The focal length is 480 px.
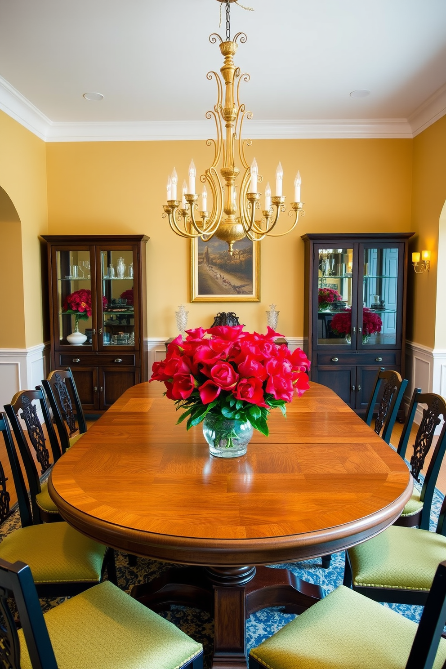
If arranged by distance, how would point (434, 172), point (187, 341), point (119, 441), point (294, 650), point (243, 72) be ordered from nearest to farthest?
point (294, 650), point (187, 341), point (119, 441), point (243, 72), point (434, 172)

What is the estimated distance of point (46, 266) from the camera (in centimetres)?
494

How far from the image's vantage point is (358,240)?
459 cm

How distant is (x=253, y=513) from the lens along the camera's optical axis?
1360 millimetres

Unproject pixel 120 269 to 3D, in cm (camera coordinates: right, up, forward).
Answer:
(-100, 63, 470)

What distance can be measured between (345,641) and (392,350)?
3734 mm

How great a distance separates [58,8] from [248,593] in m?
3.24

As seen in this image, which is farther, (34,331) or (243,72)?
(34,331)

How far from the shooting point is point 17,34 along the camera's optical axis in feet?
10.2

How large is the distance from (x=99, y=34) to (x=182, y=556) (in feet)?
10.5

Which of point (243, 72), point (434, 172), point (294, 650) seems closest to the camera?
point (294, 650)

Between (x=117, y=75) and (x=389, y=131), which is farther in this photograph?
(x=389, y=131)

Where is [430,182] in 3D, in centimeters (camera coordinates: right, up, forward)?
(191, 140, 443)

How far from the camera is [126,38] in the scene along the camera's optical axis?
3156 mm

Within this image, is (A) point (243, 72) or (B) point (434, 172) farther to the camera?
(B) point (434, 172)

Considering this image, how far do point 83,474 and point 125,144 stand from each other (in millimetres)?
4077

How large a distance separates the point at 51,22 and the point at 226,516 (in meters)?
3.11

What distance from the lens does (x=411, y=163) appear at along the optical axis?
16.0ft

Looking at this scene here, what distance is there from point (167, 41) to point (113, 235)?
188 cm

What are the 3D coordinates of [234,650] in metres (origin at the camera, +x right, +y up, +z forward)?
(0.04, -1.05, 1.60)

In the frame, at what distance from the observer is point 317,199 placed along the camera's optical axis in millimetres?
4922

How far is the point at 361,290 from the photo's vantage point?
463 cm

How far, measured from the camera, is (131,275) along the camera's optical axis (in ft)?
15.4
